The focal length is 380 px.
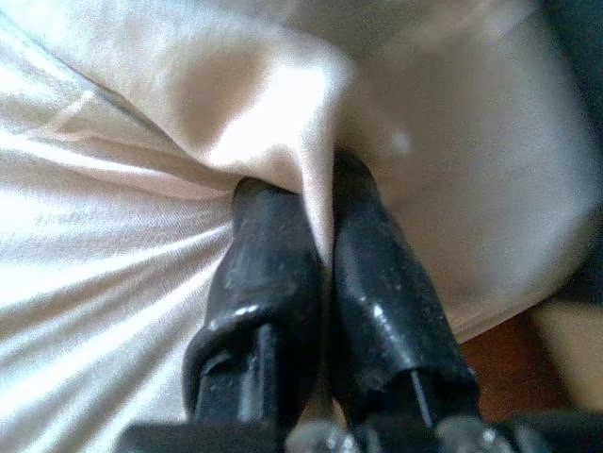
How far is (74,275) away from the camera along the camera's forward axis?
0.09 metres

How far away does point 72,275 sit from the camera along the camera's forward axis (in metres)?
0.09

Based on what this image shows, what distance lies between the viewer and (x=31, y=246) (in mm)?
92

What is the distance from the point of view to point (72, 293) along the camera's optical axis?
92 mm

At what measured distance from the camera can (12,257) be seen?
92mm

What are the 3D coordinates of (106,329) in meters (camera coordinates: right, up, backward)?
(-0.048, -0.027, -0.093)

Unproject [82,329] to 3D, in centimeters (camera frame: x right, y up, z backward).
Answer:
(-5.4, -2.7, -9.3)

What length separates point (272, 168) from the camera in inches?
2.44

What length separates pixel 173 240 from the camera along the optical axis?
0.305ft

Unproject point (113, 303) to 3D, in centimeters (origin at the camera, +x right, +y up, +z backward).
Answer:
(-4.7, -2.0, -9.3)

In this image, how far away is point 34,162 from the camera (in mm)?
89

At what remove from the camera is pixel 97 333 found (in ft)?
0.30
